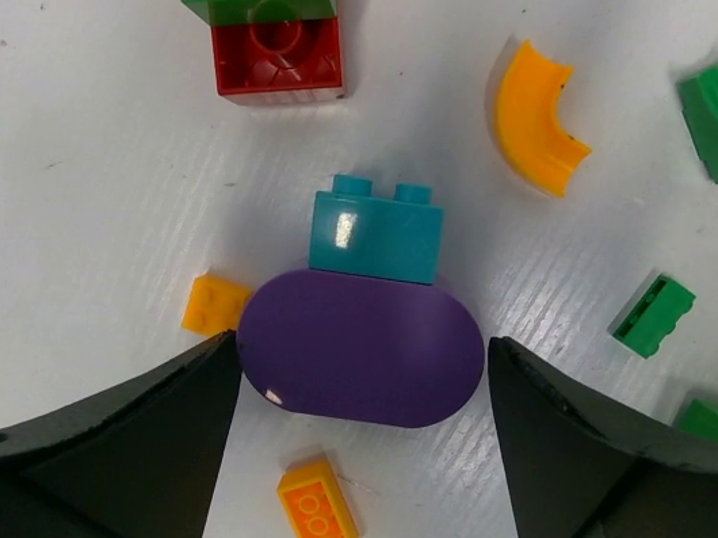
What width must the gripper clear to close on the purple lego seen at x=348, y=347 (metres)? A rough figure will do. 0.04 m.
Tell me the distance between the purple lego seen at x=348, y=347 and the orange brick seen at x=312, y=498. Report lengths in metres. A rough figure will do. 0.06 m.
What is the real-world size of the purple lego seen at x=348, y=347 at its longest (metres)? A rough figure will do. 0.06 m.
